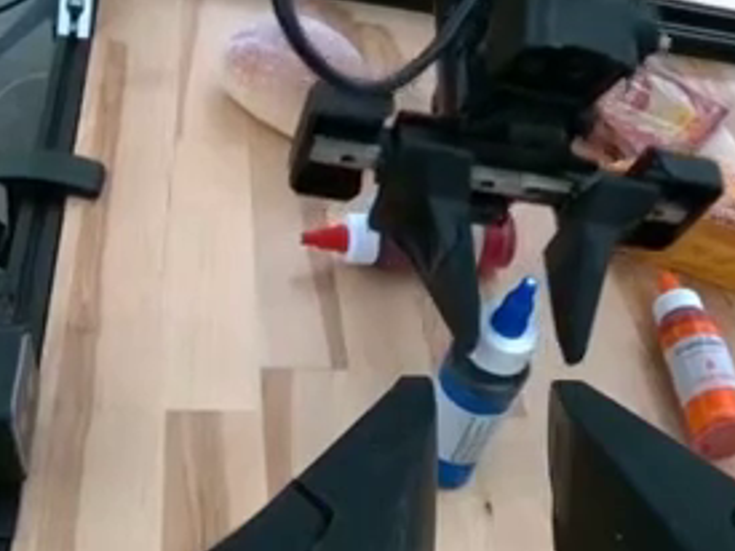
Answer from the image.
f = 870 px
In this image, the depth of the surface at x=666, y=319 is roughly 0.477 meters.
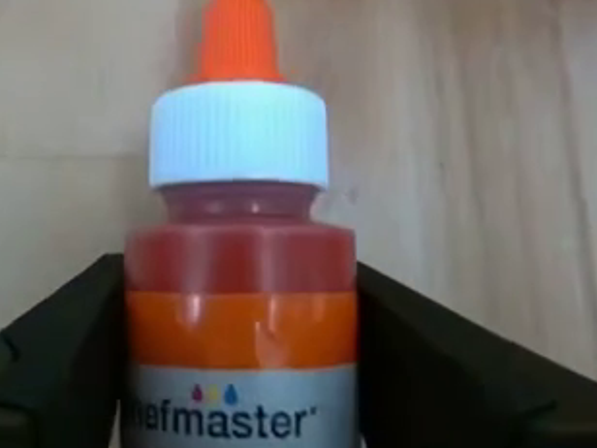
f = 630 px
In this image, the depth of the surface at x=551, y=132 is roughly 0.128 meters.
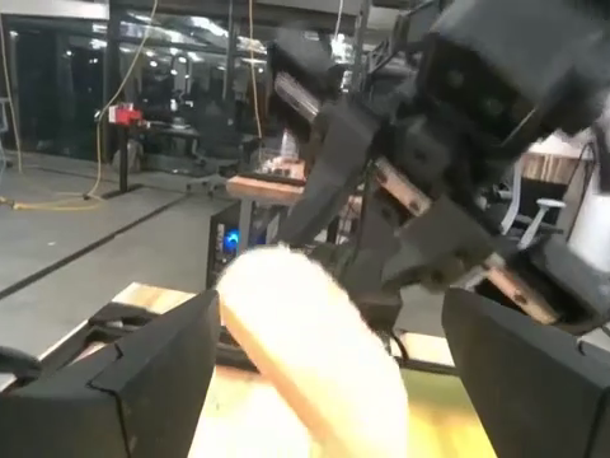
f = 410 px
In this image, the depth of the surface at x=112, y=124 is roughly 4.140 meters.
